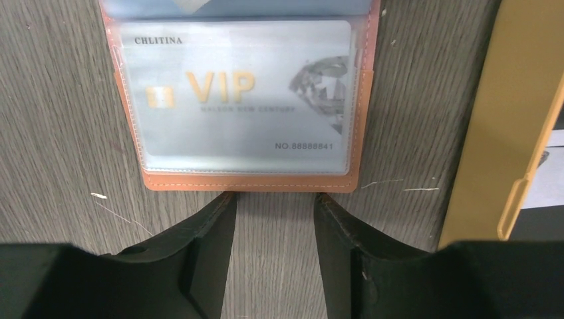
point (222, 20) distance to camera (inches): 4
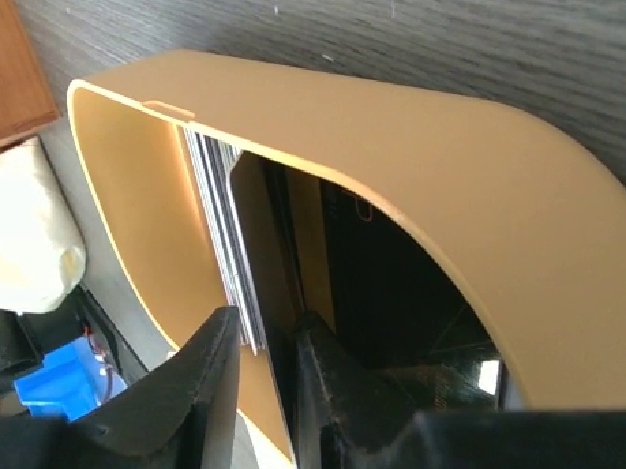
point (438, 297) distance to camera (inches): 5
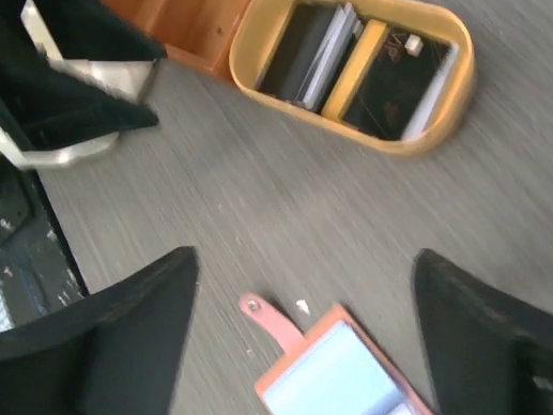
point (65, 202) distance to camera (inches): 21
